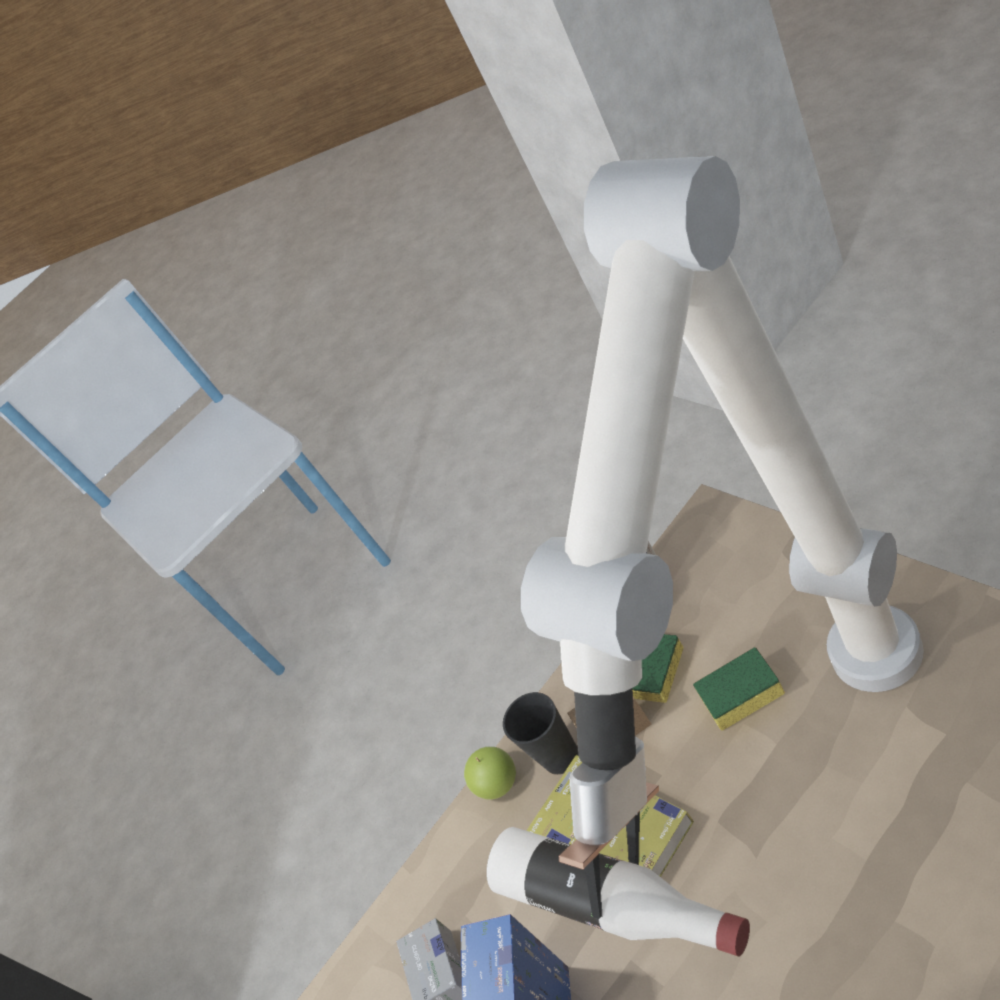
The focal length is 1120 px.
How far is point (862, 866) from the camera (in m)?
1.232
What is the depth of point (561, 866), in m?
0.973
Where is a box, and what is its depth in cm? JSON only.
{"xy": [431, 963], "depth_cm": 133.0}
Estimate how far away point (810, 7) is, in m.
3.752
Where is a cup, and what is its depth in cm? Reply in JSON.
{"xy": [532, 724], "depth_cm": 147.3}
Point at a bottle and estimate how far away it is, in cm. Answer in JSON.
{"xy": [622, 894], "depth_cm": 93.5}
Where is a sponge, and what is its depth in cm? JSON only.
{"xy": [659, 670], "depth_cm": 147.2}
